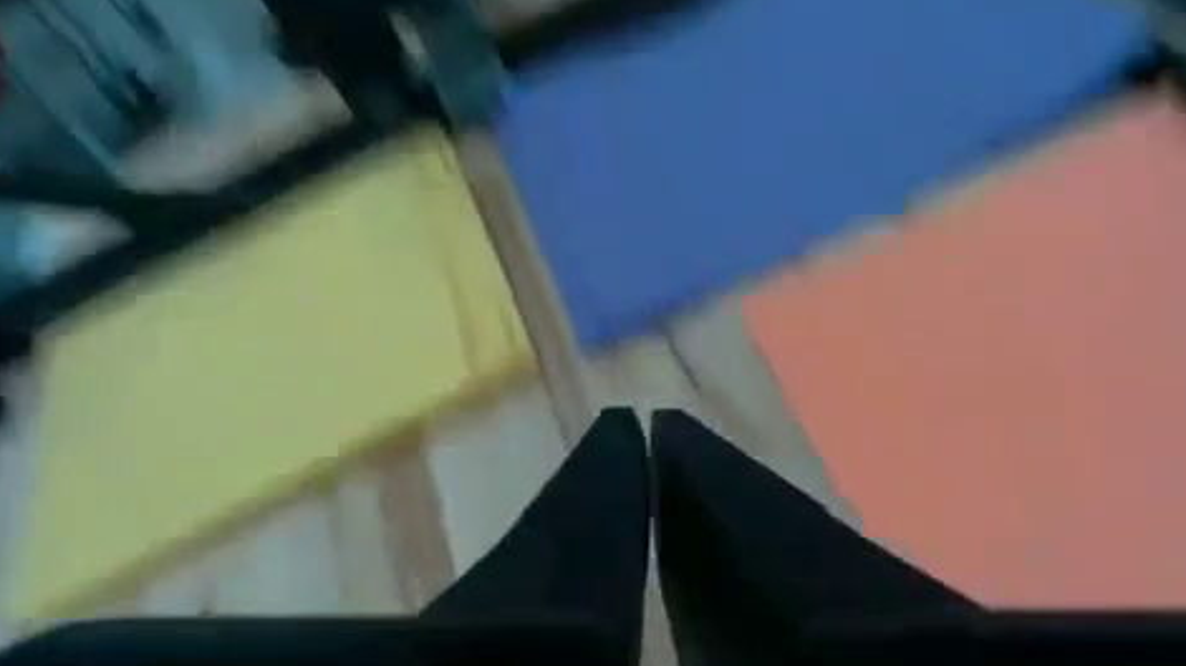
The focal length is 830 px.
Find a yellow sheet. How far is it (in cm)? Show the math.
Location: (324, 326)
Edges: (38, 483), (485, 238)
Size in the image = sqrt((485 - 38)^2 + (483 - 238)^2) = 510 px
Actual size ≈ 32.1 cm
Distance = focal length * actual size / size in the image = 830 * 32.1 / 510 = 52.2 cm
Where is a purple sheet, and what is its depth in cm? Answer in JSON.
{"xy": [750, 127], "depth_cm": 48.9}
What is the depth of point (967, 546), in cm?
31.5
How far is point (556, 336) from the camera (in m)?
0.448
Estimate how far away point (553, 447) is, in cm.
40.6
